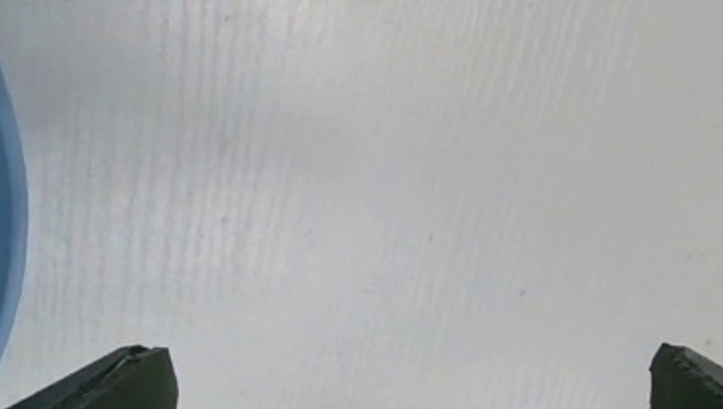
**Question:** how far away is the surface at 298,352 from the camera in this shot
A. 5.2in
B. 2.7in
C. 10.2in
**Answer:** C. 10.2in

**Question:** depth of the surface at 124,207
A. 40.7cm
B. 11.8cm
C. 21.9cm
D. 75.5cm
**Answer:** C. 21.9cm

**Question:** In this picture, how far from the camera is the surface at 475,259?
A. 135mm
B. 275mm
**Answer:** B. 275mm

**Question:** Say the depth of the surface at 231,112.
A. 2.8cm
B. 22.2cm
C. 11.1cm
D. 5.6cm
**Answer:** B. 22.2cm

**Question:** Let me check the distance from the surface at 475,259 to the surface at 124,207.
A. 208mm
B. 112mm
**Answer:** B. 112mm

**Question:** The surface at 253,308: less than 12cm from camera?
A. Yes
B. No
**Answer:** B. No

